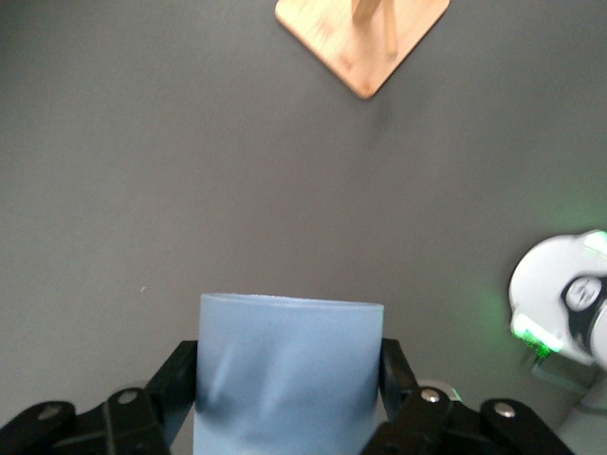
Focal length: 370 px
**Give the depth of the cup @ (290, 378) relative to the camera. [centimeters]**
12 cm.

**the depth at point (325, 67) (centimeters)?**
47 cm.

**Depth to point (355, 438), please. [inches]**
5 in.

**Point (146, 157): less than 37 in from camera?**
Yes.

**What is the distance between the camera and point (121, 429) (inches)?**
4 in.

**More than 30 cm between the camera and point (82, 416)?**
No.

